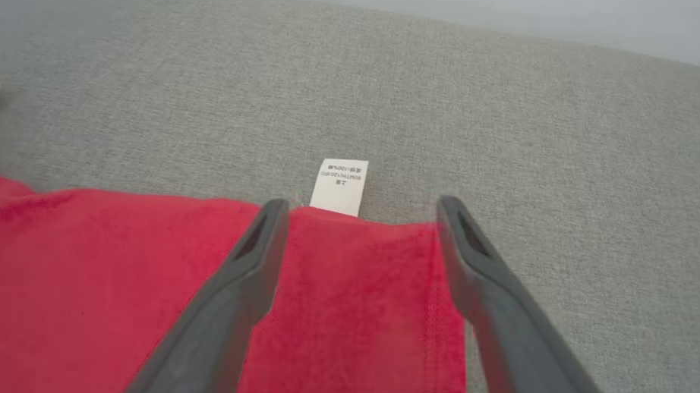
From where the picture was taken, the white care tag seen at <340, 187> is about 20 cm away.
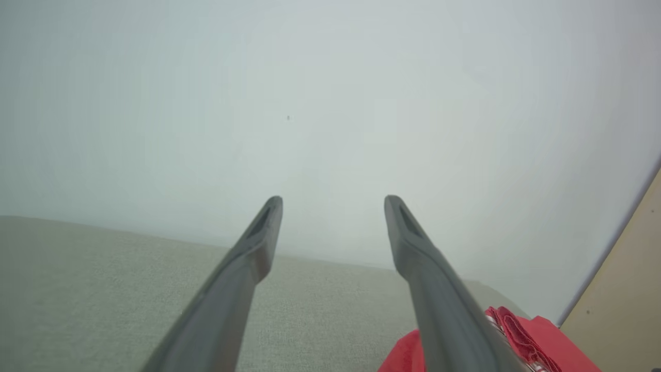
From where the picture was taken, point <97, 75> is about 43 cm away.
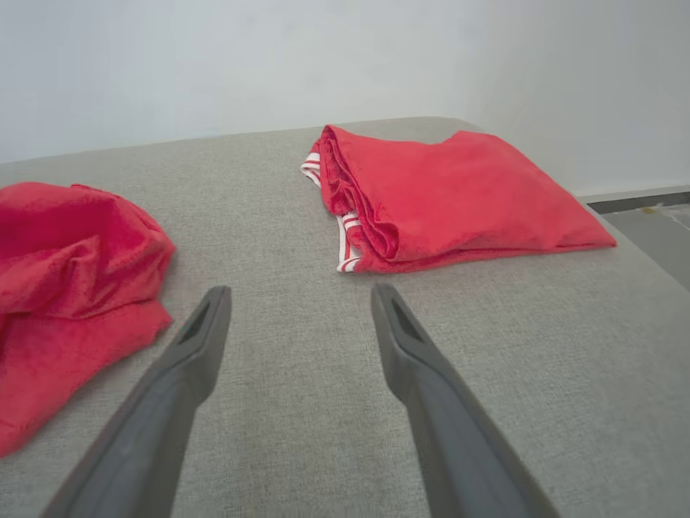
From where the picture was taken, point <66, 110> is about 52 cm away.
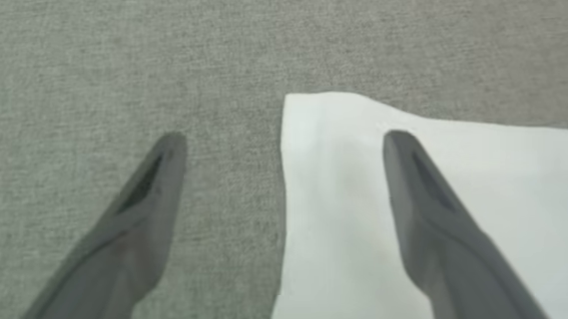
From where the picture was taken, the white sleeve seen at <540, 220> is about 14 cm away.
